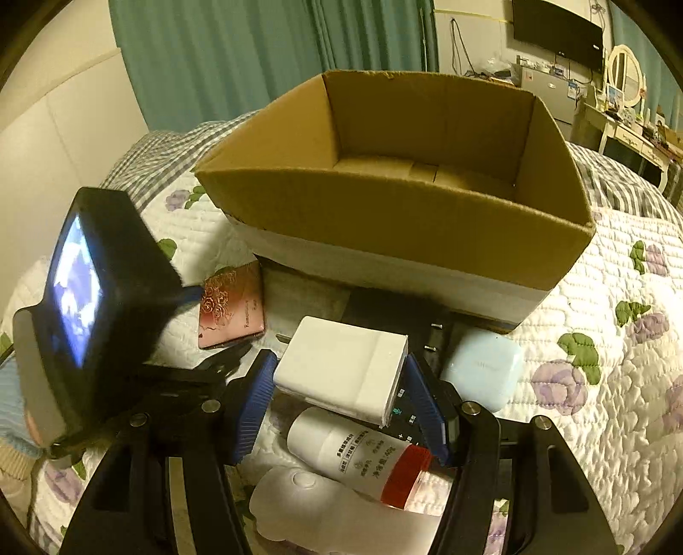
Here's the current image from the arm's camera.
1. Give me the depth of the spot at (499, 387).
Roughly 12.8cm.
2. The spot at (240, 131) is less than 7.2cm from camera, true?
Nope.
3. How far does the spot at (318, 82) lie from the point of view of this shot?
Roughly 20.8cm from the viewpoint.
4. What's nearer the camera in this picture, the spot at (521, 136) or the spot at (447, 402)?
The spot at (447, 402) is closer to the camera.
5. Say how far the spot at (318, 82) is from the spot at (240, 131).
Close to 11.8cm.
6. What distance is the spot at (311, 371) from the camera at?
Approximately 11.1cm.
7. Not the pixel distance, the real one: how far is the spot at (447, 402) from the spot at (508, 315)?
Roughly 8.8cm.
